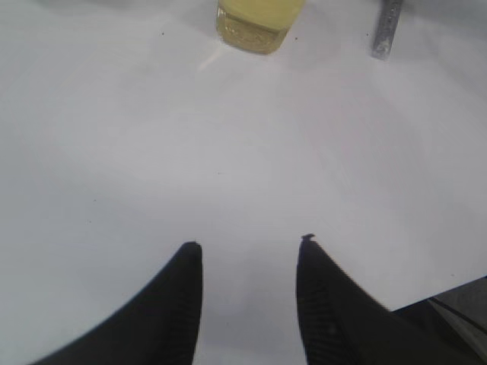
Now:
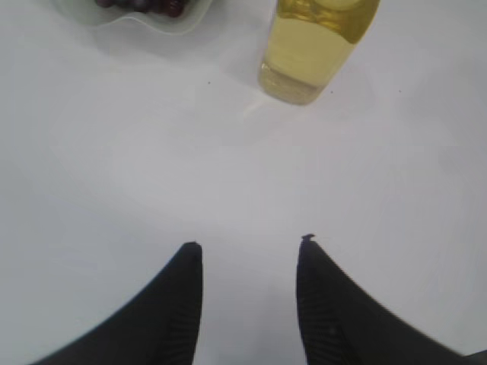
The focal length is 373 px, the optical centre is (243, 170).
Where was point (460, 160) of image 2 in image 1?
[430, 104]
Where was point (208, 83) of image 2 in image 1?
[161, 33]
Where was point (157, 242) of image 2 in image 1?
[120, 210]
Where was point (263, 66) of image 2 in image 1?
[220, 12]
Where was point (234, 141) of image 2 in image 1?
[195, 97]
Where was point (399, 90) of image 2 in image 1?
[367, 33]
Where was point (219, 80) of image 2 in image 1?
[173, 29]
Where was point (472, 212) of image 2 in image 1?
[441, 156]
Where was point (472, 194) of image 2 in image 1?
[441, 138]
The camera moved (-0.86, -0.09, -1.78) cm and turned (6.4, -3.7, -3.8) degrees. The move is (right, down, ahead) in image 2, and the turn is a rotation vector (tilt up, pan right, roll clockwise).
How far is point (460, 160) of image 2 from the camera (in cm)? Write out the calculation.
Same point in image 1: (430, 104)
Lens distortion: small
With the camera's turn undone = (430, 104) rotated by (-6.4, 3.7, 3.8) degrees = (461, 158)
Parallax in y = 158 - 160 = -2 px, too small to triangulate
Estimated depth ≈ 35.4 cm
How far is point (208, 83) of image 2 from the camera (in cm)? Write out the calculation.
Same point in image 1: (161, 33)
Lens distortion: small
With the camera's turn undone = (161, 33) rotated by (-6.4, 3.7, 3.8) degrees = (196, 76)
Parallax in x = 196 - 208 = -12 px
Pixels from centre = 196 - 243 = -47 px
Depth = (focal length × move right - pixels from centre × move ahead) / parallax = (373 × (-0.86) - (-47) × (-1.78)) / (-12) = (-320.78 - 83.66) / (-12) = -404.44 / (-12) = 33.7 cm
